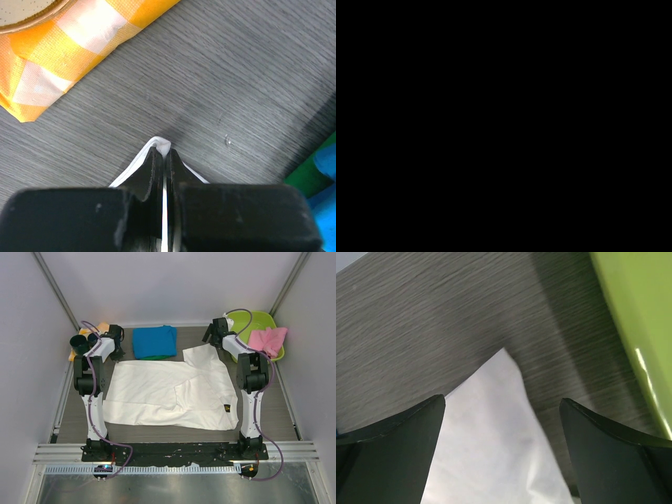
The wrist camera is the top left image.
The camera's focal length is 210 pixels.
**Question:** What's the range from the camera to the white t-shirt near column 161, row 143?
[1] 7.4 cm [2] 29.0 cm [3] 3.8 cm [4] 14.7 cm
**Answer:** 4

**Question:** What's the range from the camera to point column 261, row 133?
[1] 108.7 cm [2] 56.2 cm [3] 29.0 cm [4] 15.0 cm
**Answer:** 4

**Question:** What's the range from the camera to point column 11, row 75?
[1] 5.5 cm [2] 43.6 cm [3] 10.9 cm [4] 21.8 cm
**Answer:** 3

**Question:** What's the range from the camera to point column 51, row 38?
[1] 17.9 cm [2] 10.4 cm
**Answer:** 2

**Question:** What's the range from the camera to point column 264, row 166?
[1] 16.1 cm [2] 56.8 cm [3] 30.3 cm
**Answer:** 1

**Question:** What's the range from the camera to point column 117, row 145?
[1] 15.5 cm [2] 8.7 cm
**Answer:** 1

